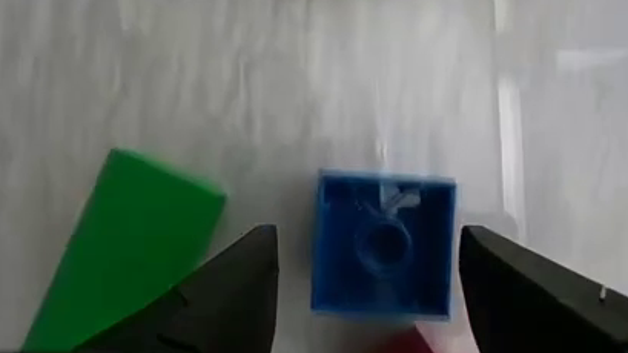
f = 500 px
point x=95, y=118-point x=367, y=218 closer to camera:
Point x=367, y=218
point x=367, y=146 camera range:
0.137m
point x=567, y=189 depth value:
0.137m
